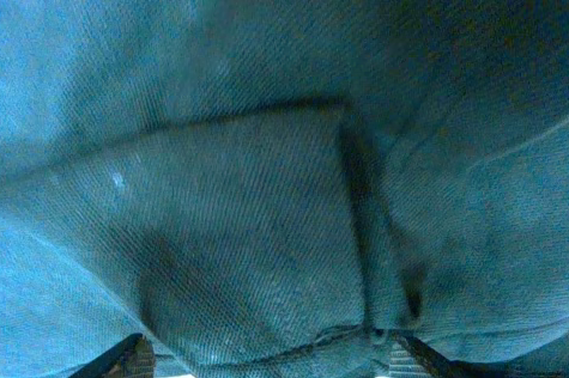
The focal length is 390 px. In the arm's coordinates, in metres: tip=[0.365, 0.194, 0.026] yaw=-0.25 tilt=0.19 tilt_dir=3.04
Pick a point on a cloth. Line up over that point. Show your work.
Cloth: at (259, 181)
Going straight down, the gripper lands at: (270, 356)
Gap right in the image: about -0.004 m
Gap up in the image: about 0.043 m
Image right, in the arm's axes = (cos(yaw), sin(yaw)) = (cos(-0.25), sin(-0.25)) = (0.969, -0.247)
Image up, in the arm's axes = (-sin(yaw), cos(yaw)) = (0.247, 0.969)
Move = gap right * image right + gap up * image up = -0.004 * (0.969, -0.247) + 0.043 * (0.247, 0.969) = (0.007, 0.043) m
Goal = tip + move = (0.365, 0.194) + (0.007, 0.043) = (0.372, 0.237) m
Distance to move = sqrt(0.007^2 + 0.043^2) = 0.044 m
Lined up to begin with (within 0.02 m)? 0.044 >= 0.02, so no
